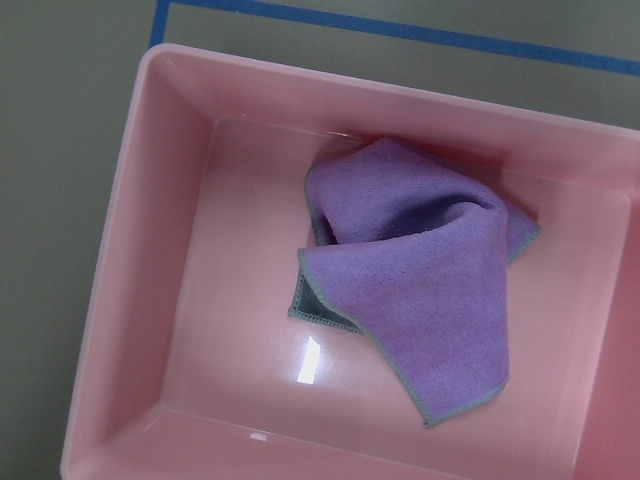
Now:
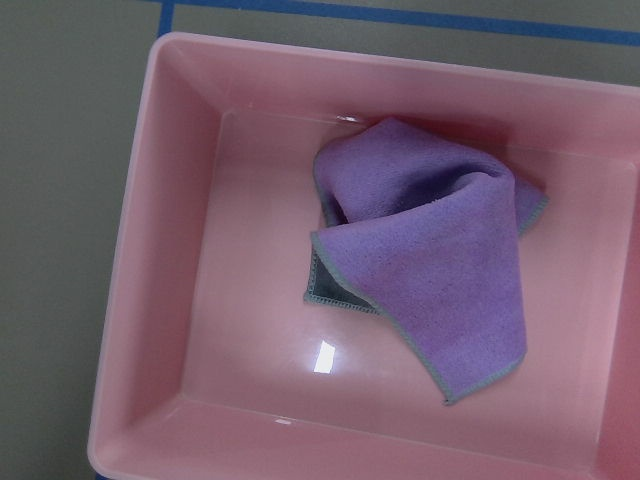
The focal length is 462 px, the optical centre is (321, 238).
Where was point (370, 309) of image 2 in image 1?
[354, 329]
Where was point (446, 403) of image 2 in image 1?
[425, 426]
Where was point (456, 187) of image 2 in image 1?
[448, 216]
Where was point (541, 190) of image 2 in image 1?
[534, 219]
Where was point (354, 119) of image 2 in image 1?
[350, 135]
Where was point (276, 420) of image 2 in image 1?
[254, 434]
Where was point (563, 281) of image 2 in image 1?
[549, 310]
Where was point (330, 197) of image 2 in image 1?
[320, 214]
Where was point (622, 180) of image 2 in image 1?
[615, 212]
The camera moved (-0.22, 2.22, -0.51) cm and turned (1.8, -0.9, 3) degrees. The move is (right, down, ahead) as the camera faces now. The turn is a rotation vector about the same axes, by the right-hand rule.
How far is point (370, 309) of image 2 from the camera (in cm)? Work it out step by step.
Match in image 1: (354, 329)
Lens distortion: small
With the camera's turn undone = (354, 329) rotated by (-1.8, 0.9, -3) degrees = (367, 342)
Parallax in y = 342 − 309 = 33 px
Pixels from centre = 342 − 238 = 104 px
Depth = (focal length × move down − pixels from centre × move ahead) ÷ parallax = (462 × 2.22 − 104 × (-0.51)) ÷ 33 = (1025.64 − (-53.04)) ÷ 33 = 1078.68 ÷ 33 = 32.7 cm
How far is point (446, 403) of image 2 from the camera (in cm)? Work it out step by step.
Match in image 1: (425, 426)
Lens distortion: small
With the camera's turn undone = (425, 426) rotated by (-1.8, 0.9, -3) degrees = (444, 438)
Parallax in y = 438 − 403 = 35 px
Pixels from centre = 438 − 238 = 200 px
Depth = (focal length × move down − pixels from centre × move ahead) ÷ parallax = (462 × 2.22 − 200 × (-0.51)) ÷ 35 = (1025.64 − (-102)) ÷ 35 = 1127.64 ÷ 35 = 32.2 cm
